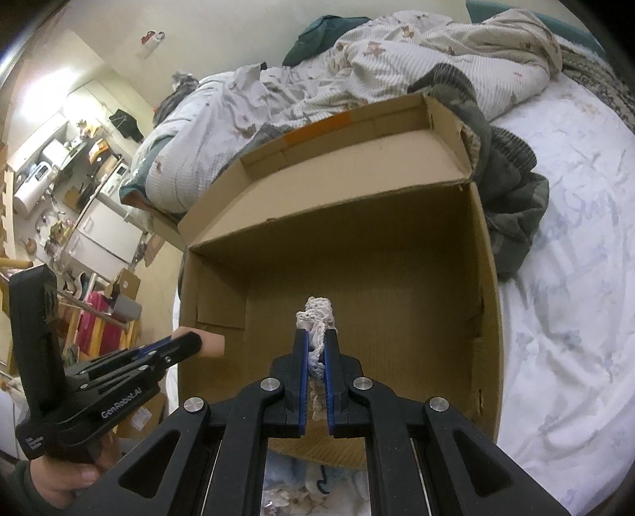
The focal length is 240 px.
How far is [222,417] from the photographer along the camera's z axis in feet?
0.21

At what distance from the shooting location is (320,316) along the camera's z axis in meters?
0.13

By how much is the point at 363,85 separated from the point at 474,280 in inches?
14.41

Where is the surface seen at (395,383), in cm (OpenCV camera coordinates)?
(7.7, 10.4, 20.9)

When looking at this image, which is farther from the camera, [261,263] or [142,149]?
[142,149]

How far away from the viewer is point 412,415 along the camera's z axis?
0.212 ft

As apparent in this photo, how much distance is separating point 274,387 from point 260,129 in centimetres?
43.9

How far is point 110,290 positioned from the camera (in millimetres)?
1402

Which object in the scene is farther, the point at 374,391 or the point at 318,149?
the point at 318,149

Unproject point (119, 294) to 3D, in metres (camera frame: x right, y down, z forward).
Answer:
(-1.479, 0.145, 1.405)

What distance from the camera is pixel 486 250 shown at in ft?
0.38

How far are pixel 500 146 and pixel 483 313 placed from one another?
176 millimetres

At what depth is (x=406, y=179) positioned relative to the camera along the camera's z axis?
15.4 centimetres

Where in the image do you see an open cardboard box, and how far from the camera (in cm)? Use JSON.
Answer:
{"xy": [489, 278], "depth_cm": 11.7}

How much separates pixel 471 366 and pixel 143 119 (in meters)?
3.82

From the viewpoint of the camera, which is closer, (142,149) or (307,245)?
(307,245)

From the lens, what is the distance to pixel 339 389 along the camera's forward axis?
0.08 m

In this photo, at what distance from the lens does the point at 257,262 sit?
0.958 feet

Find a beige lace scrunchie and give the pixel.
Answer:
(315, 314)
